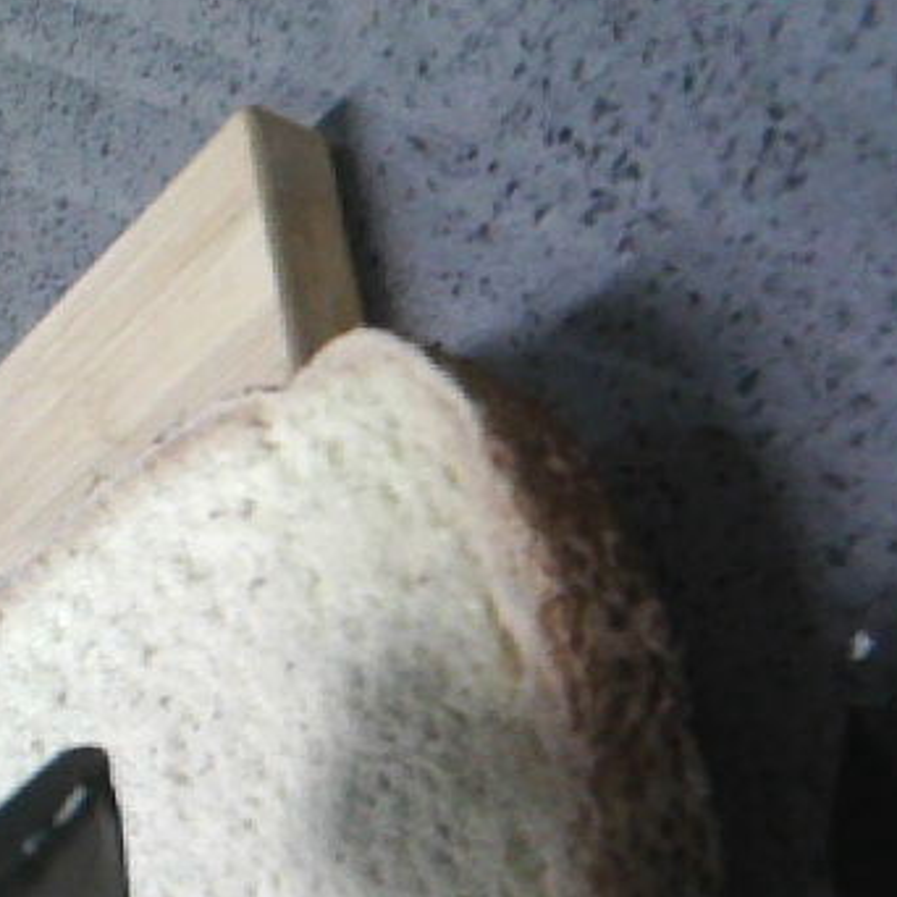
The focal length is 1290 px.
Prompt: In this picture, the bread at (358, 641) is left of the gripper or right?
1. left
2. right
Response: 1. left

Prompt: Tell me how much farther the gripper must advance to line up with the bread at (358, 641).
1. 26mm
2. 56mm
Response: 1. 26mm

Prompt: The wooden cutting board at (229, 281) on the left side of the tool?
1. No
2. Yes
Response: 2. Yes

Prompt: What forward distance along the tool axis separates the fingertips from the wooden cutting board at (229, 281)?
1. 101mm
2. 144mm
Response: 1. 101mm

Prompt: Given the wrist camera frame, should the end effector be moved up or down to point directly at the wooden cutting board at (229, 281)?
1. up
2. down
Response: 1. up

